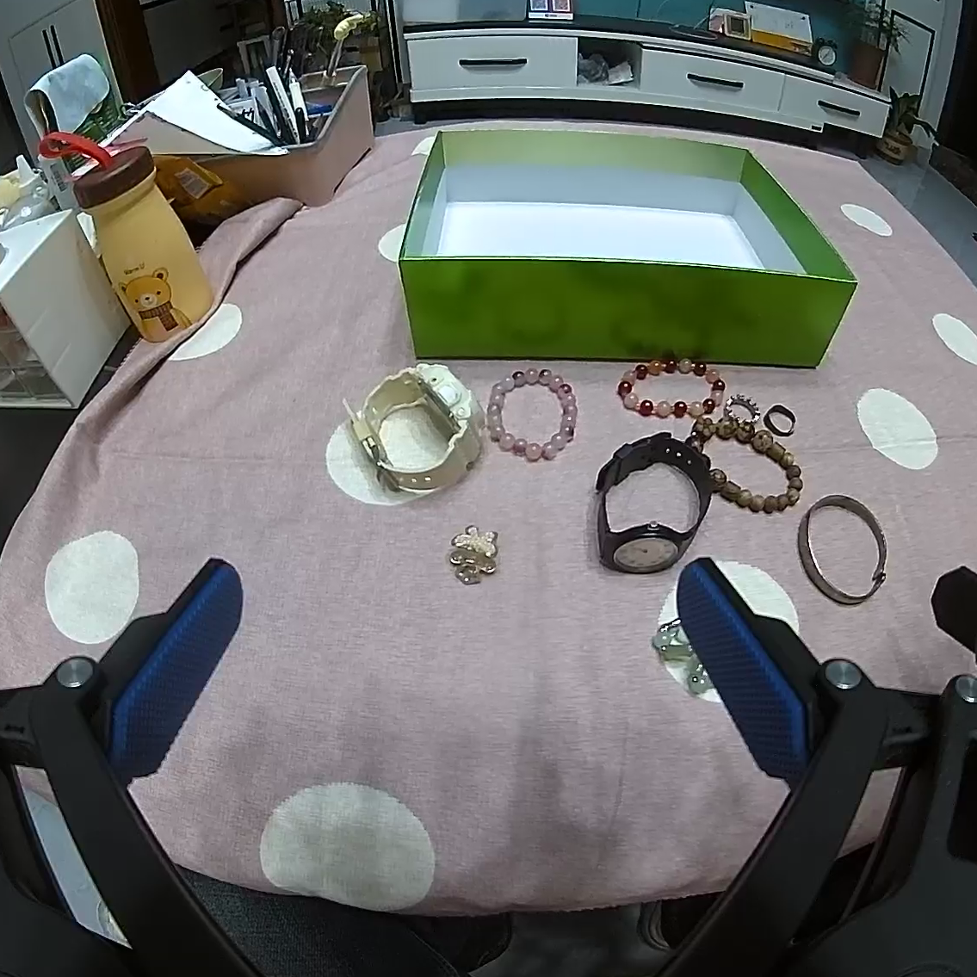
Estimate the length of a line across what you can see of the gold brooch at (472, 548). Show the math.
Real size ≈ 2.7 cm
Edges: (471, 584), (474, 526)
Size in the image = √((474 − 471)² + (584 − 526)²) = 58 px
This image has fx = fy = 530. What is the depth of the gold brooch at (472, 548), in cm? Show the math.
Distance = focal length × real size / size in the image = 530 × 2.7 / 58 = 24.7 cm
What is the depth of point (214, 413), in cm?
30.6
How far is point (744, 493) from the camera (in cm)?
24.0
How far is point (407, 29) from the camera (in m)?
1.476
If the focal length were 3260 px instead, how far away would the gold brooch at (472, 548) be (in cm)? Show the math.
Distance = focal length × real size / size in the image = 3260 × 2.7 / 58 = 151.8 cm
